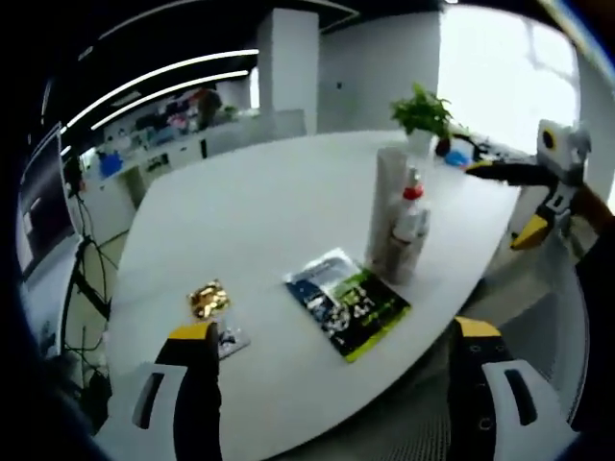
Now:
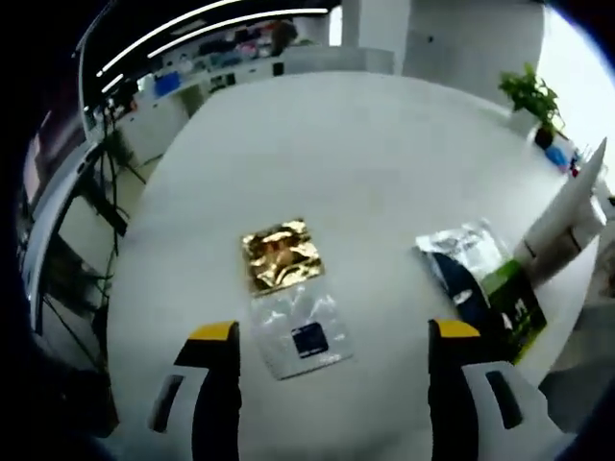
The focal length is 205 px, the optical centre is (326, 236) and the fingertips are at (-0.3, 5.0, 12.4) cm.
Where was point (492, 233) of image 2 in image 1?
[347, 256]
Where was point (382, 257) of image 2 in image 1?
[264, 291]
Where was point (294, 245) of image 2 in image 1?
[215, 294]
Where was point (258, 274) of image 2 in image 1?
[198, 313]
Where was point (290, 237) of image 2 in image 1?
[212, 291]
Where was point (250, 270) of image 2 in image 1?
[193, 312]
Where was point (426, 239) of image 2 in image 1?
[291, 274]
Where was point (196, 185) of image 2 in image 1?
[154, 267]
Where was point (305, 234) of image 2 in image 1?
[220, 287]
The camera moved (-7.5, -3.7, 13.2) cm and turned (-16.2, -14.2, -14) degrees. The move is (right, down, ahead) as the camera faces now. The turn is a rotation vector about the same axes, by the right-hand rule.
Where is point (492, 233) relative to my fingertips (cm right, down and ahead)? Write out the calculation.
Match in image 1: (347, 256)
Lens distortion: too large to triangulate
Depth by eye: about 18.0 cm
Right of the camera: about 19.3 cm
Down from the camera: about -0.3 cm
From the fingertips = (right, down, depth) - fingertips = (19.3, -0.3, 18.0) - (-0.3, 5.0, 12.4) = (19.6, -5.3, 5.6) cm
Between the fingers? no
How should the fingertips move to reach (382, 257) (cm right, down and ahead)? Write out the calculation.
Match in image 1: (264, 291)
Lens distortion: too large to triangulate
Depth by eye: about 16.9 cm
Right of the camera: about 4.8 cm
Down from the camera: about 1.8 cm
From the fingertips = (right, down, depth) - fingertips = (4.8, 1.8, 16.9) - (-0.3, 5.0, 12.4) = (5.1, -3.2, 4.5) cm
Between the fingers? no
